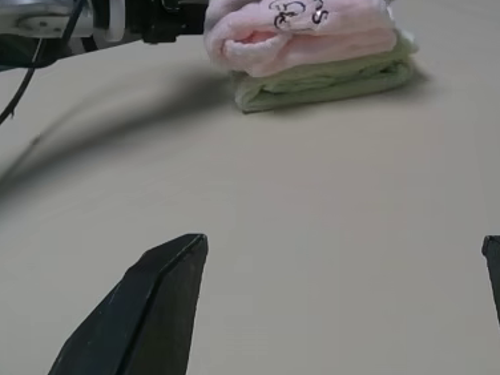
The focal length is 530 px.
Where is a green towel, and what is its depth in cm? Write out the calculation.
Pixel: (370, 75)
Edge pixels: (237, 101), (410, 57)
Span in the image = sqrt((410 - 237)**2 + (101 - 57)**2) = 179 px
Real span ~ 16.9 cm
Depth = focal length * real span / span in the image = 530 * 16.9 / 179 = 50.0 cm
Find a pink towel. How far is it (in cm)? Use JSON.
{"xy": [311, 15], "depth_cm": 43.0}
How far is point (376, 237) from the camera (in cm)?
32.5
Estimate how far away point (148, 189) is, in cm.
39.3
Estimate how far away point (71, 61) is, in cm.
64.1
